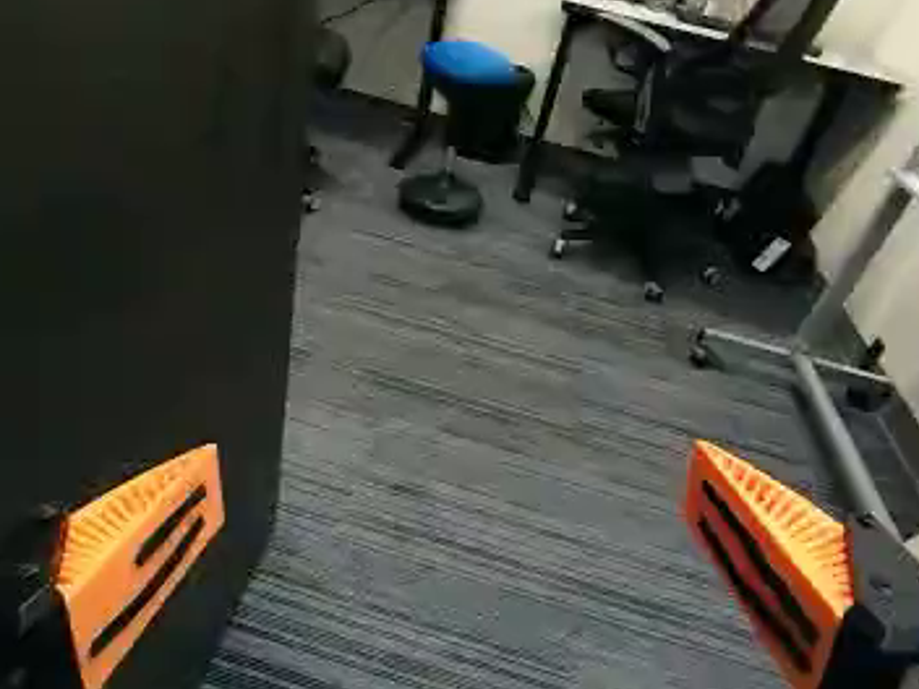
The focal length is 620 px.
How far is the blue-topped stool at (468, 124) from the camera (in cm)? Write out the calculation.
Physical span: about 61.7 cm
Endpoints: (451, 226), (482, 46)
Span in the image = sqrt((482 - 451)^2 + (226 - 46)^2) = 183 px
Distance from the camera = focal length * physical span / span in the image = 620 * 61.7 / 183 = 209.0 cm
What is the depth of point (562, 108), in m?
2.91
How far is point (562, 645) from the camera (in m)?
1.06
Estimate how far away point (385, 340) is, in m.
1.67
